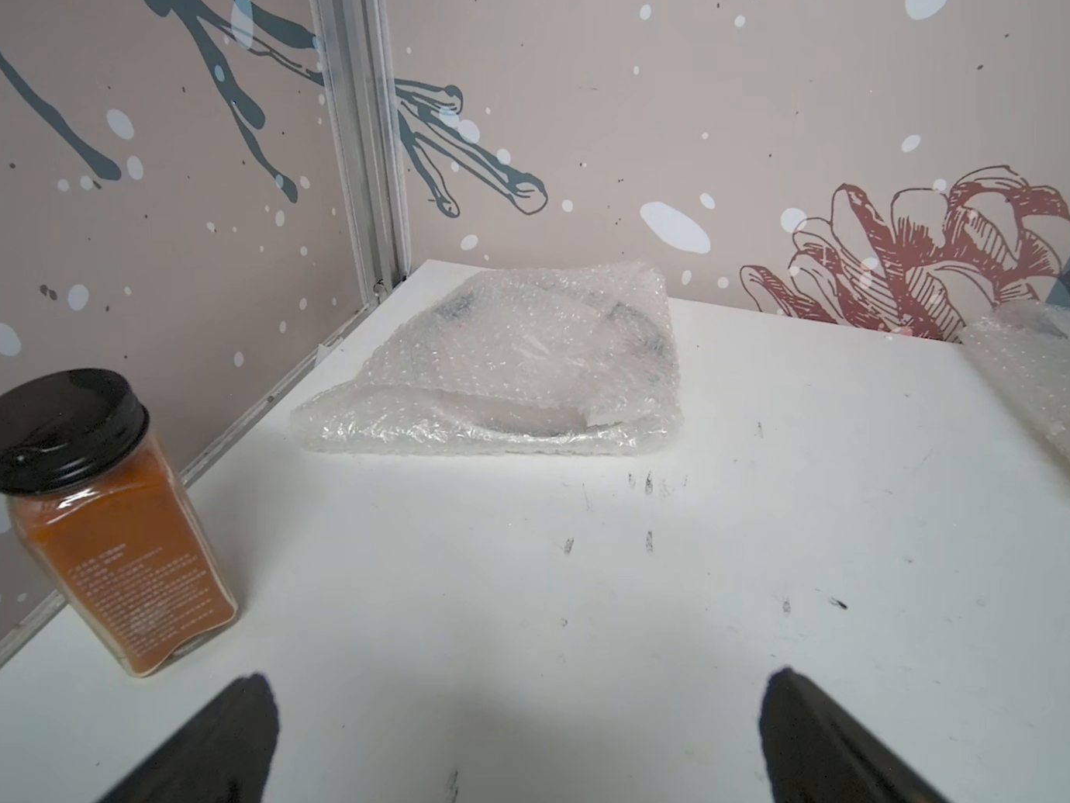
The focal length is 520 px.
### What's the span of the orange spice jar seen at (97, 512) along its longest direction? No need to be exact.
It measures roughly 0.11 metres.

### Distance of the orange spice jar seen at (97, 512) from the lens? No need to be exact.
Looks like 0.16 metres.

